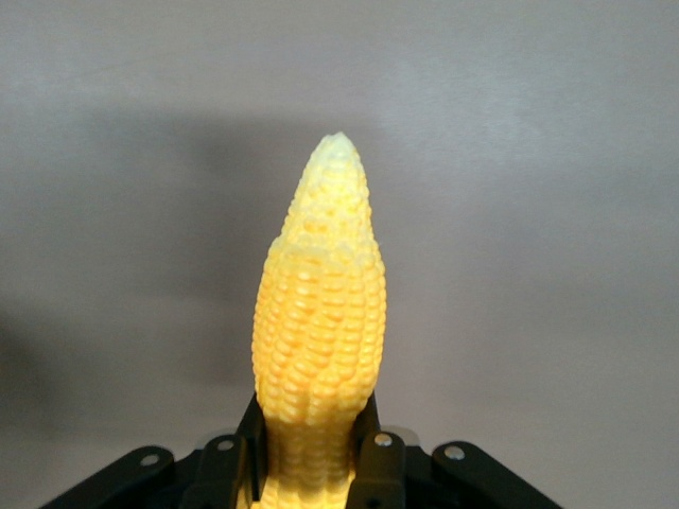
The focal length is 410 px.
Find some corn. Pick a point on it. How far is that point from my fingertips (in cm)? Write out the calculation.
Where the fingertips would meet: at (315, 405), depth ≈ 16.4 cm
Corn: at (321, 297), depth ≈ 11.9 cm
Forward = object depth − fingertip depth = 11.9 − 16.4 = -4.5 cm
Right of the fingertips ≈ 0.5 cm
Down from the fingertips ≈ -4.8 cm
Straight-line distance = √(forward² + right² + down²) = √((-4.5)² + 0.5² + (-4.8)²) = 6.6 cm
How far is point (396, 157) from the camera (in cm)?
28.0
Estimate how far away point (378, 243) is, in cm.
29.8
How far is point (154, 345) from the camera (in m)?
0.327
